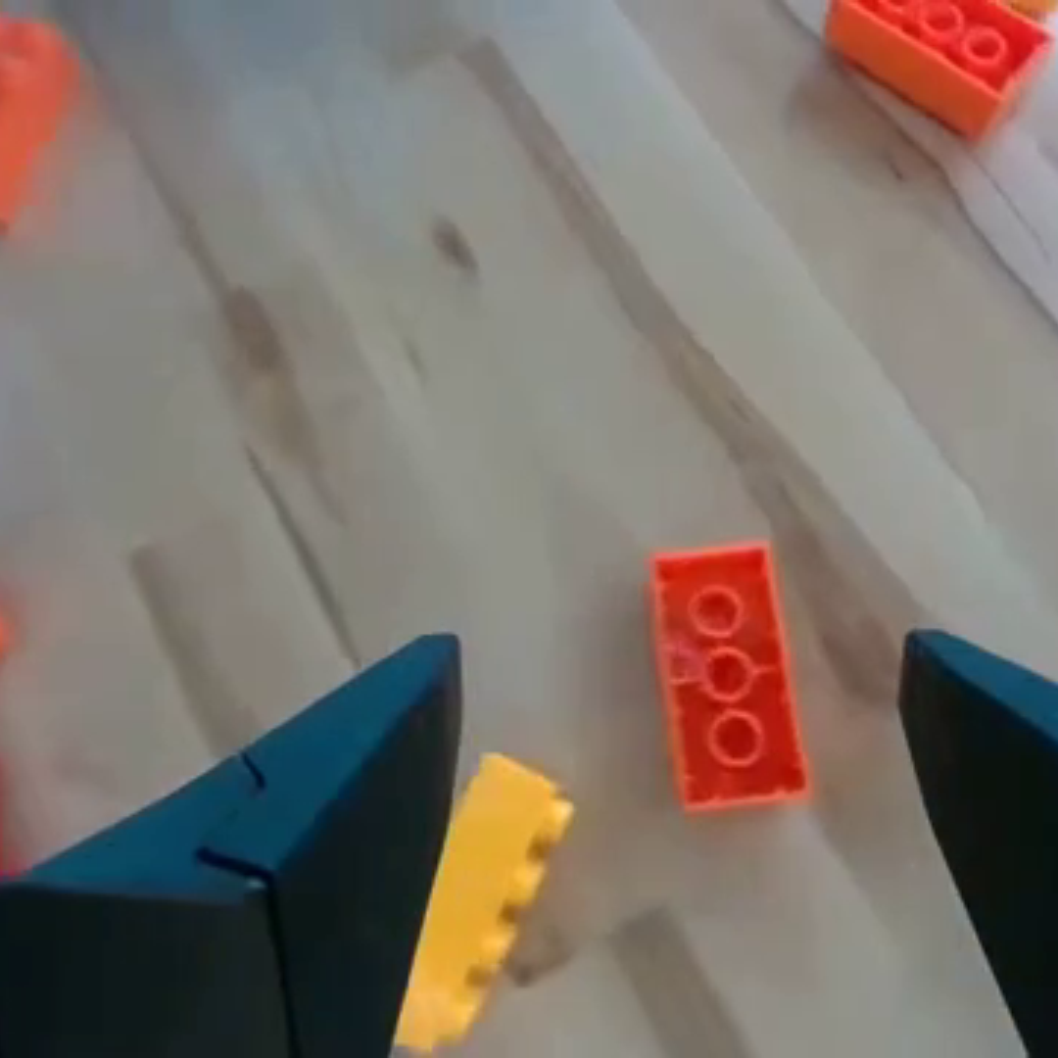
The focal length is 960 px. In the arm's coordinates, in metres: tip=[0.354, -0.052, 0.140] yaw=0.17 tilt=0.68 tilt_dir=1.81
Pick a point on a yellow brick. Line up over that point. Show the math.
Yellow brick: pixel (480, 894)
Where the gripper would land: (687, 765)
Gap right in the picture ~ -0.048 m
Gap up in the picture ~ -0.029 m
Picture right, in the arm's axes = (cos(yaw), sin(yaw)) = (cos(0.17), sin(0.17)) = (0.986, 0.169)
Picture up, in the arm's axes = (-sin(yaw), cos(yaw)) = (-0.169, 0.986)
Move = gap right * picture right + gap up * picture up = -0.048 * (0.986, 0.169) + (-0.029) * (-0.169, 0.986) = (-0.042, -0.037) m
Target = tip + move = (0.354, -0.052) + (-0.042, -0.037) = (0.312, -0.089) m
Length of the move = sqrt((-0.042)**2 + (-0.037)**2) = 0.056 m
Lined up before moving (within 0.02 m)? 0.056 >= 0.02, so no
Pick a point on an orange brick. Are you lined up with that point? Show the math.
Orange brick: pixel (730, 674)
Where the gripper would land: (687, 765)
Gap right in the picture ~ 0.011 m
Gap up in the picture ~ 0.022 m
Picture right, in the arm's axes = (cos(yaw), sin(yaw)) = (cos(0.17), sin(0.17)) = (0.986, 0.169)
Picture up, in the arm's axes = (-sin(yaw), cos(yaw)) = (-0.169, 0.986)
Move = gap right * picture right + gap up * picture up = 0.011 * (0.986, 0.169) + 0.022 * (-0.169, 0.986) = (0.007, 0.024) m
Target = tip + move = (0.354, -0.052) + (0.007, 0.024) = (0.361, -0.028) m
Length of the move = sqrt(0.007**2 + 0.024**2) = 0.025 m
Lined up (within 0.02 m)? 0.025 >= 0.02, so no
